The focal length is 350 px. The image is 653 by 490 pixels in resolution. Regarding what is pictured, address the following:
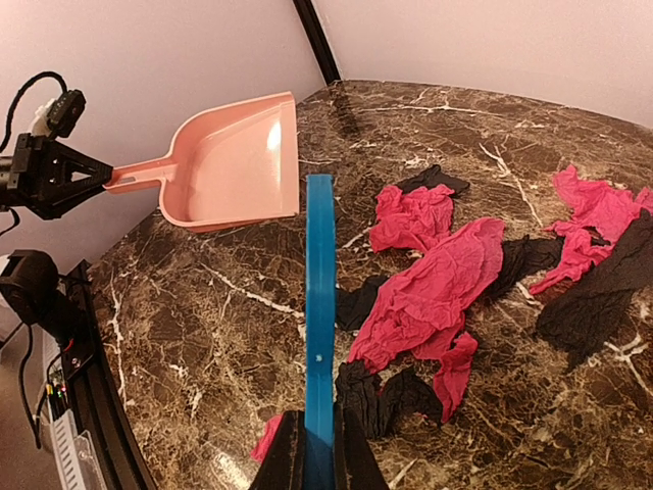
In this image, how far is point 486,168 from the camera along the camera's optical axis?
0.379 metres

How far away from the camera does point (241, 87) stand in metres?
0.694

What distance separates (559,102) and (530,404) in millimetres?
478

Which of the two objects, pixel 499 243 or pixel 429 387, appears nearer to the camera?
pixel 429 387

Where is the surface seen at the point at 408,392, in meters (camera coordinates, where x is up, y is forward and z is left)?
(-0.099, 0.216, -0.062)

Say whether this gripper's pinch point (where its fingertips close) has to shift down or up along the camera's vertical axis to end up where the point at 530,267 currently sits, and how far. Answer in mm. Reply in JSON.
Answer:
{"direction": "up", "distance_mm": 33}

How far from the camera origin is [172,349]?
13.81 inches

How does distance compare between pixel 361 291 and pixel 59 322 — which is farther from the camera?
pixel 59 322

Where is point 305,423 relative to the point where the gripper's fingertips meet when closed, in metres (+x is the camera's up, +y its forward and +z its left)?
(0.007, -0.012, 0.003)

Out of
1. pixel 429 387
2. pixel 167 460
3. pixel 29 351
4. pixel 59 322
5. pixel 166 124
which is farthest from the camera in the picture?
pixel 166 124

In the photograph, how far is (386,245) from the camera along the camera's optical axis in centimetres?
33.9

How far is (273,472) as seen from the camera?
6.3 cm

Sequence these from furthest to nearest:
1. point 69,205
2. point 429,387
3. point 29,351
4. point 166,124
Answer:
1. point 166,124
2. point 29,351
3. point 69,205
4. point 429,387

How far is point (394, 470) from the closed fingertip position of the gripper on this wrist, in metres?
0.156

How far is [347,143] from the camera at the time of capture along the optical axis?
1.737ft

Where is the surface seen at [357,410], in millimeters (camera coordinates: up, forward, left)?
(-119, 232, -29)

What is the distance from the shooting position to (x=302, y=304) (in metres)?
0.336

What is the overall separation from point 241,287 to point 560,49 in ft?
1.863

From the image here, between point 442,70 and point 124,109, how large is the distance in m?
0.604

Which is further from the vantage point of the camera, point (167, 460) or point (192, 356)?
point (192, 356)

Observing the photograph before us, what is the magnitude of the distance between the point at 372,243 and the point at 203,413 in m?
0.232

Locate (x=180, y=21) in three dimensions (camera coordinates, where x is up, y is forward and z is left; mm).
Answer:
(440, 555, 269)

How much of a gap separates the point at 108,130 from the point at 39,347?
410 millimetres

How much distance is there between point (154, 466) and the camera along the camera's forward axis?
25.5 centimetres

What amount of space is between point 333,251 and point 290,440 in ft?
0.160

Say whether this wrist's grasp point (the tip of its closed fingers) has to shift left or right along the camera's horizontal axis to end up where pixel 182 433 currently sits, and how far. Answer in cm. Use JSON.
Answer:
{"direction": "left", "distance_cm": 12.4}

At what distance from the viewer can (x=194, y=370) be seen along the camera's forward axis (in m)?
0.322
